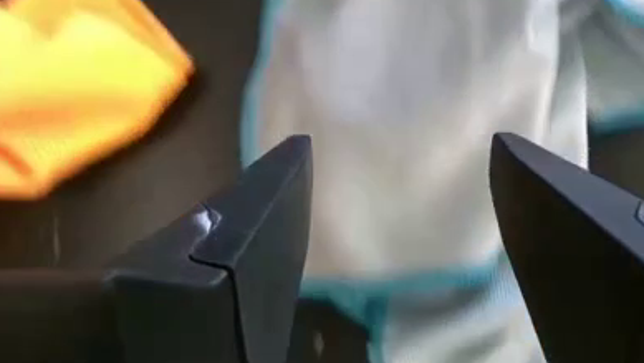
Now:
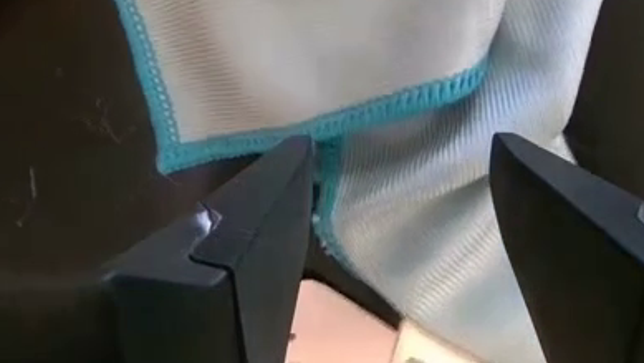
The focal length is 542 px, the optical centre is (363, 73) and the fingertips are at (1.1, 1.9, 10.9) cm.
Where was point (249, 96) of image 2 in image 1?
[332, 253]
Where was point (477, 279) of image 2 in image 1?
out of view
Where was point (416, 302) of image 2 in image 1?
out of view
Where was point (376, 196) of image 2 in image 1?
[417, 345]
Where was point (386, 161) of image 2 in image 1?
[425, 319]
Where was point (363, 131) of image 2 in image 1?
[410, 294]
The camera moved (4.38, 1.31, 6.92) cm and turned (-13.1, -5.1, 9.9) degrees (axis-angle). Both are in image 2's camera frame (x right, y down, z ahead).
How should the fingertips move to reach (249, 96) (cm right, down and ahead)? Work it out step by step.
Same point in image 1: (332, 253)
Lens distortion: small
Without the rotation = (332, 253) rotated by (13.1, 5.1, -9.9) degrees = (400, 122)
Disparity in x = 400 - 249 = 151 px
Pixels from centre = 400 - 363 = 37 px
Depth = (focal length · move right - pixels from centre · move ahead) / disparity = (542 · 4.38 - 37 · 6.92) / 151 = (2373.96 - 256.04) / 151 = 2117.92 / 151 = 14.0 cm
Right of the camera = (x - centre x) · depth / focal length = (249 - 363) · 14.0 / 542 = -2.9 cm
Down from the camera = (y - centre y) · depth / focal length = (96 - 73) · 14.0 / 542 = 0.6 cm
Offset = (right, down, depth) - fingertips = (-2.9, 0.6, 14.0) - (1.1, 1.9, 10.9) = (-4.0, -1.3, 3.1) cm
Between the fingers? no
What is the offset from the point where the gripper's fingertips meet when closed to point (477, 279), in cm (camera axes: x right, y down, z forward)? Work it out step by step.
Same point in image 1: out of view, so can't triangulate
Depth ≈ 12.8 cm
Right of the camera = (x - centre x) · depth / focal length = (477 - 363) · 12.8 / 542 = 2.7 cm
Down from the camera = (y - centre y) · depth / focal length = (279 - 73) · 12.8 / 542 = 4.9 cm
Offset = (right, down, depth) - fingertips = (2.7, 4.9, 12.8) - (1.1, 1.9, 10.9) = (1.6, 3.0, 1.9) cm
Between the fingers? no
